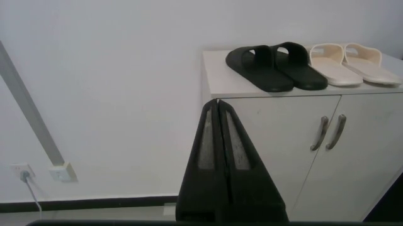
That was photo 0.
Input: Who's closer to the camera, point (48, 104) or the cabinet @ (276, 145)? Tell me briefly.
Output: The cabinet @ (276, 145) sits closer.
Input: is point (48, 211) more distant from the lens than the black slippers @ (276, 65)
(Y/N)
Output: Y.
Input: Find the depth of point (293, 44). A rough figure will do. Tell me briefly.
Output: Estimated at 411 mm.
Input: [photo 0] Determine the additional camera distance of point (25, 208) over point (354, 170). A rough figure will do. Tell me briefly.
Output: 364 mm, approximately.
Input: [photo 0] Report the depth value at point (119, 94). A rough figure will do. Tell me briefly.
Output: The depth is 598 mm.
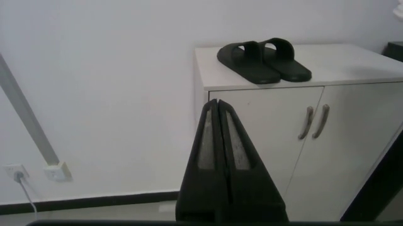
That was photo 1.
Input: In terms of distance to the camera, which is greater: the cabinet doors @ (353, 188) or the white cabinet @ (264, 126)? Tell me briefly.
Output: The more distant is the cabinet doors.
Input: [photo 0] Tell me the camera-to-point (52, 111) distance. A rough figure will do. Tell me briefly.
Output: Around 614 mm.
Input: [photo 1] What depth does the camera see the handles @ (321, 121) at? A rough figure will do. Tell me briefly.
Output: It's roughly 422 mm from the lens.
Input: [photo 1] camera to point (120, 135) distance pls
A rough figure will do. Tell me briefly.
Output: Somewhere near 691 mm.
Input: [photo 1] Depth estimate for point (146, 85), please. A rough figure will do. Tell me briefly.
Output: Somewhere near 609 mm.
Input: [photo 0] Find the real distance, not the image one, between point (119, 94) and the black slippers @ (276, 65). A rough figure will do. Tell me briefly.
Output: My estimate is 434 mm.
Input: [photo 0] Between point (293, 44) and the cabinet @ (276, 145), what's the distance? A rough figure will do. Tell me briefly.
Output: Looks like 204 mm.
